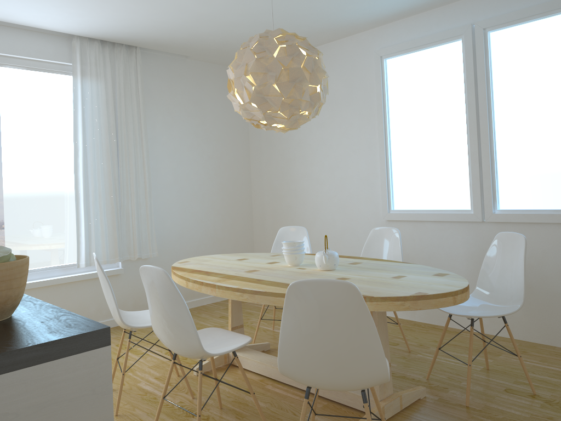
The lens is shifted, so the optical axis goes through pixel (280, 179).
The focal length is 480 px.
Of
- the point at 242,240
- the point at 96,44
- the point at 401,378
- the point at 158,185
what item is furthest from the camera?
the point at 242,240

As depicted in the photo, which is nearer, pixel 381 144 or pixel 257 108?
pixel 257 108

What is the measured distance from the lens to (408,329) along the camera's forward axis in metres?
4.08

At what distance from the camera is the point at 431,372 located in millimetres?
3140

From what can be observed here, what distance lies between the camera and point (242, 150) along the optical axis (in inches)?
229

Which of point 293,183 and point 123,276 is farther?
point 293,183

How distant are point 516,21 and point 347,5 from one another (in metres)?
1.28

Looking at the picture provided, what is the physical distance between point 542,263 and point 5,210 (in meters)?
4.28

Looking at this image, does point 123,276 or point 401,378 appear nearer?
point 401,378

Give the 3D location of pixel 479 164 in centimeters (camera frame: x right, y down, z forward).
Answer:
(157, -12, 384)

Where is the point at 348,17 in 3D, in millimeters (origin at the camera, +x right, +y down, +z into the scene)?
(597, -1421, 4241)

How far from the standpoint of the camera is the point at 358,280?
257 centimetres

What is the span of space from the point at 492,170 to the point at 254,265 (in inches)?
78.9

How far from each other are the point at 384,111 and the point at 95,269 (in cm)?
308

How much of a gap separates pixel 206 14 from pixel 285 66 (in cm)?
161

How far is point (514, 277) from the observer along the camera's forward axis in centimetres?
288

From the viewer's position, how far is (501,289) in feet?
9.74

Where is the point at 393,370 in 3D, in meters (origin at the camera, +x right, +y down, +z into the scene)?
(0.75, 1.26, 3.20)

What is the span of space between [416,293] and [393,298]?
0.12m

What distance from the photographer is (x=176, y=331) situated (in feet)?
7.42

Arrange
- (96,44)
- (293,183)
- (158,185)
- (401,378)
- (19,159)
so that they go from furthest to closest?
(293,183) → (158,185) → (96,44) → (19,159) → (401,378)

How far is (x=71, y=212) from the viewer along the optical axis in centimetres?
446

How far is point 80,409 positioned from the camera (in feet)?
3.29
